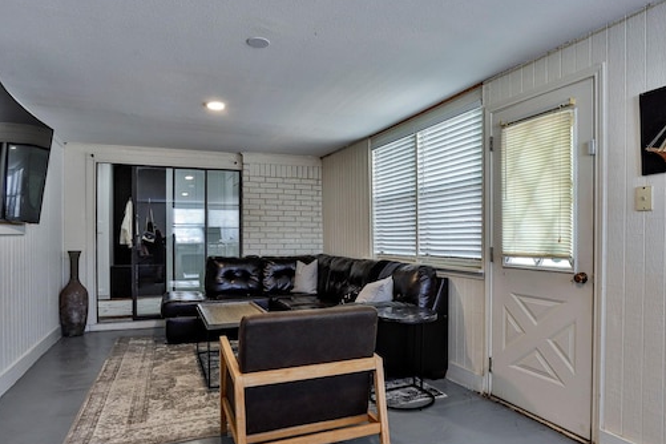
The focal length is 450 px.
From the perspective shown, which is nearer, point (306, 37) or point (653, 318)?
point (653, 318)

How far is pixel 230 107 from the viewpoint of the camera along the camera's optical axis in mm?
4031

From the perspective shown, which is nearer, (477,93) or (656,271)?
(656,271)

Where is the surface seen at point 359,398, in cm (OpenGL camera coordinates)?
(14, -92, -232)

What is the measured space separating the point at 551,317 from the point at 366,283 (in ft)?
6.36

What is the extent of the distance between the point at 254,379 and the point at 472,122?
8.38 ft

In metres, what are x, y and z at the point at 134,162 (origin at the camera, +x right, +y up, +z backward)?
(-2.54, 0.76, -5.98)

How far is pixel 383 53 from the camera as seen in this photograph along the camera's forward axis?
2818mm

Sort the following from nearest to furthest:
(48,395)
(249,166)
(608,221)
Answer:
(608,221) → (48,395) → (249,166)

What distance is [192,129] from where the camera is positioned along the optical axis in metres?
4.92

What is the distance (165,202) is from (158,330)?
71.7 inches

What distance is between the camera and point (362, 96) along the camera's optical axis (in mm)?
3688

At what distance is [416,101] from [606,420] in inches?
105

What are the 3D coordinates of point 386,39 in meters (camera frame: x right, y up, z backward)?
(0.31, 1.04, -2.60)

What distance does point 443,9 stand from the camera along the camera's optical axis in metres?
2.25

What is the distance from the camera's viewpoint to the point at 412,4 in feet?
7.23

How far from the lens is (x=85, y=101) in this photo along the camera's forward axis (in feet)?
12.8

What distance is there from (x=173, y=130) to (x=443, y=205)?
9.93ft

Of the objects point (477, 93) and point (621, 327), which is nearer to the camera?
point (621, 327)

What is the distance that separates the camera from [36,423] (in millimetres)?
2882

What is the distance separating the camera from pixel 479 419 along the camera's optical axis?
2.81 meters

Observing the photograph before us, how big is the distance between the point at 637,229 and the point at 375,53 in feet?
5.84

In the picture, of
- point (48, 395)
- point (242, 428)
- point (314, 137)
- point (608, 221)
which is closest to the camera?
point (242, 428)
